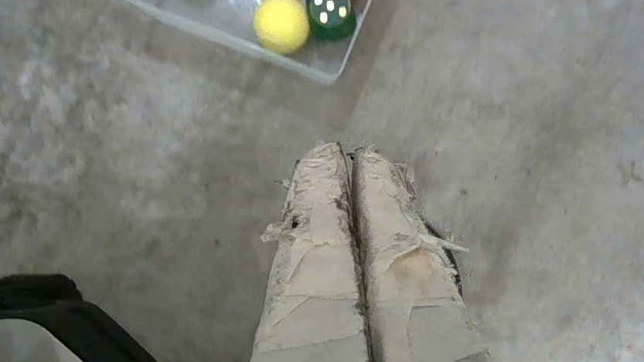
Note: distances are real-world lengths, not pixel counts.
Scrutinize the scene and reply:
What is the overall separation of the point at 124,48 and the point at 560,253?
57.1 cm

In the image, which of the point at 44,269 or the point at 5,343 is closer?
the point at 5,343

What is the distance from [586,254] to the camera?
1.896ft

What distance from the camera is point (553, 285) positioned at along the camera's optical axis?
574 mm

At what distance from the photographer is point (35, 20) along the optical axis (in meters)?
0.602

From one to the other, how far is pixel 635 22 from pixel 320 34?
1.224 feet

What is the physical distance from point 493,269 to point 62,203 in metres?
0.518

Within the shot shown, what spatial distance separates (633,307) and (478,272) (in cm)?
18.4

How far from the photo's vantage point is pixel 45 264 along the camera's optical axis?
1.914 feet

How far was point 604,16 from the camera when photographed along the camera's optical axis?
595mm

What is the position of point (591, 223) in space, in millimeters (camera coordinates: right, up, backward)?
(311, -50, -580)

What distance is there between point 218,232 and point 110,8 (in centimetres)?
30.6

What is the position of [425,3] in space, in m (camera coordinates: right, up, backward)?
(0.122, 0.211, -0.597)

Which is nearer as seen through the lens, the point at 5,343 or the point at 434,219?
the point at 5,343

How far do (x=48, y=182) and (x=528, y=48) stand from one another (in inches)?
23.49

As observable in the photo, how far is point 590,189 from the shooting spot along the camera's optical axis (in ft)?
1.911

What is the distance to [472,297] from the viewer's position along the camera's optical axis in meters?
0.574

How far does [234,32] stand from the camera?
0.596 metres

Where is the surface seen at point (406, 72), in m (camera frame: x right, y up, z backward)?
(0.098, 0.128, -0.591)

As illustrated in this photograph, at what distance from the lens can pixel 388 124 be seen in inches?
23.13
